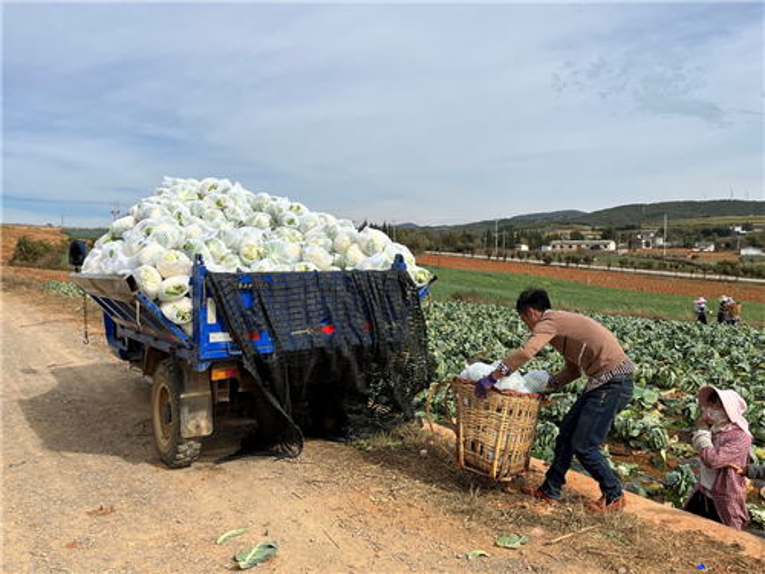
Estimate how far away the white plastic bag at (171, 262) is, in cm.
540.2
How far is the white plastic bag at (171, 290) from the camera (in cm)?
521.9
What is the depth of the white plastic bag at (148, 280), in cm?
524.6
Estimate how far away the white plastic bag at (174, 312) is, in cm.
519.5
